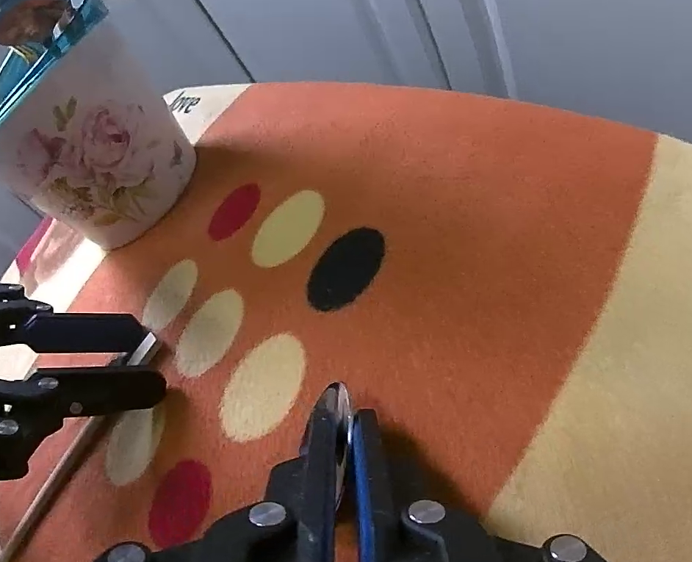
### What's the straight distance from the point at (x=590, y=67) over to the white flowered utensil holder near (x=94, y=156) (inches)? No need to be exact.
18 inches.

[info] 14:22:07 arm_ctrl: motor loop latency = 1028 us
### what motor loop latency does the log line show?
the log shows a motor loop latency of 1028 us.

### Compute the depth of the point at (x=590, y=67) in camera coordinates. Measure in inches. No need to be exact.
15 inches.

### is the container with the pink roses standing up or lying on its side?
standing upright

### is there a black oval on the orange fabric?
yes, there's a black oval among the other colored ones.

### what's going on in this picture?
black robot grippers are reaching over an orange and cream cloth with colored ovals on it, with one holding a thin metal object and a flowery container standing nearby.

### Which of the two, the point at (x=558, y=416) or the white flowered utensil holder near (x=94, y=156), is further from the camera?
The white flowered utensil holder near (x=94, y=156).

